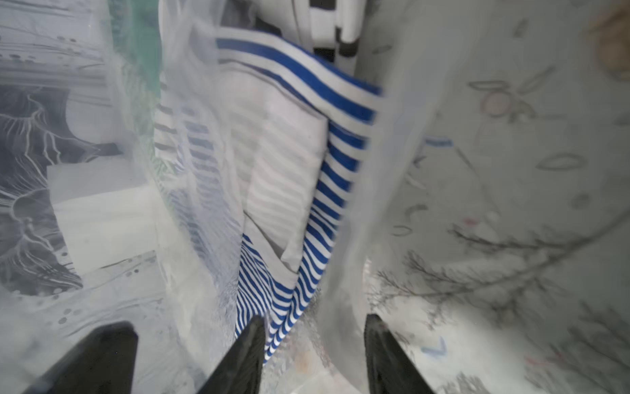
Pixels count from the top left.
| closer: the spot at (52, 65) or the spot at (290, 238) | spot at (290, 238) |
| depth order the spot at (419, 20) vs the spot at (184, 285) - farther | spot at (184, 285) |
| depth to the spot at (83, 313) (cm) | 58.0 |
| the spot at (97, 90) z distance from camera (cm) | 65.9 |
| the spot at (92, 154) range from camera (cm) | 63.6 |
